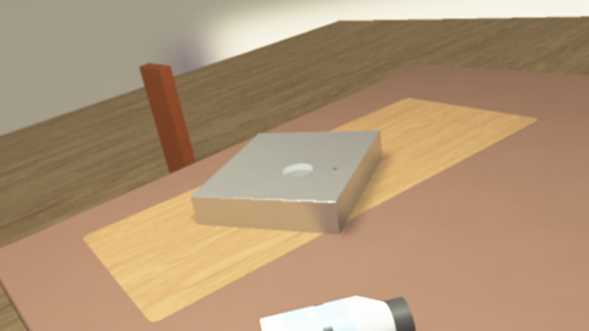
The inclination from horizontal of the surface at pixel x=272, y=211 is 90°.
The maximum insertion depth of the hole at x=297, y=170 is 0.7 cm.
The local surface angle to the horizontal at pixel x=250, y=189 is 0°.
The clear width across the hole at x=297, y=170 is 3.5 cm.
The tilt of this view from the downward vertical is 67°.
